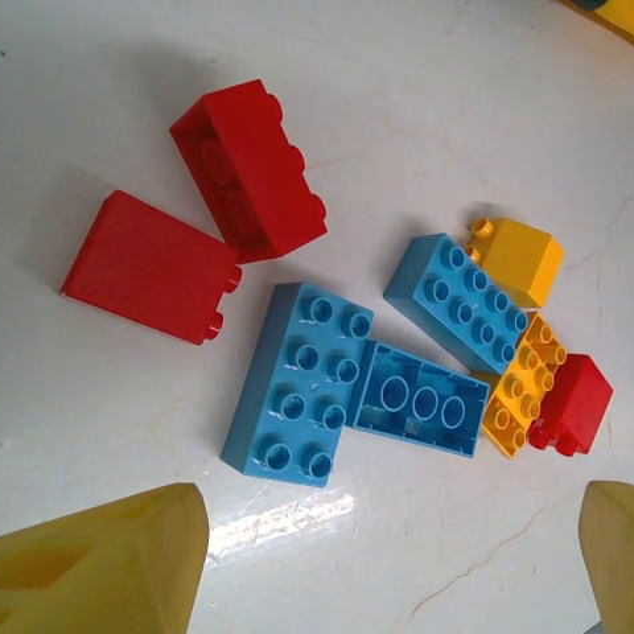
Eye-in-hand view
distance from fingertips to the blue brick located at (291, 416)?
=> 7.7 cm.
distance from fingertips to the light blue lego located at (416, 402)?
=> 11.0 cm.
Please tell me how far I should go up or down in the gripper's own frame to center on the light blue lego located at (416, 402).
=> Down by 4.6 cm.
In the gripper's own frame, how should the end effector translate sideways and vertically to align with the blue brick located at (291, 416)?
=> Left by 3.1 cm and down by 2.8 cm.
